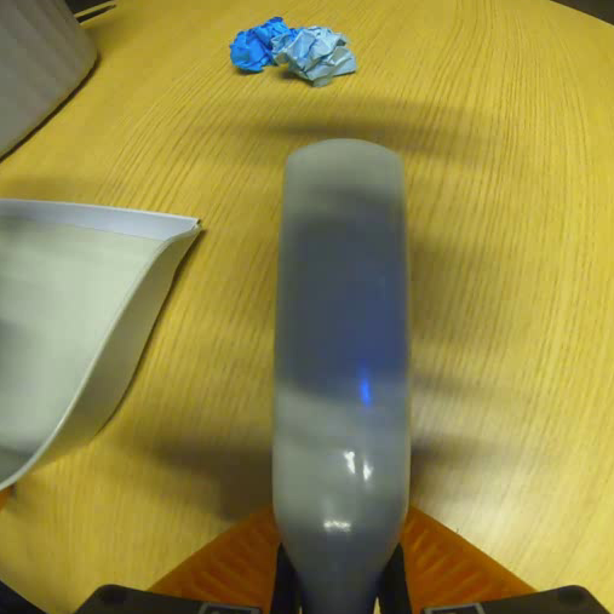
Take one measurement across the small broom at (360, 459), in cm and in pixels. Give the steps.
Real size: about 3.7 cm
Edge pixels: (273, 459), (409, 459)
Size in the image = 409 - 273 = 136 px
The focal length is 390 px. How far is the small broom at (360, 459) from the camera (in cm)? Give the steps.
Distance = focal length * real size / size in the image = 390 * 3.7 / 136 = 10.6 cm
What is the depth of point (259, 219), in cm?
14.8
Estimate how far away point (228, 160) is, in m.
0.152
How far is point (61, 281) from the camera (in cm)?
15.5
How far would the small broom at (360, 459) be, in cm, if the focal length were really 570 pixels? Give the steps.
Distance = focal length * real size / size in the image = 570 * 3.7 / 136 = 15.5 cm
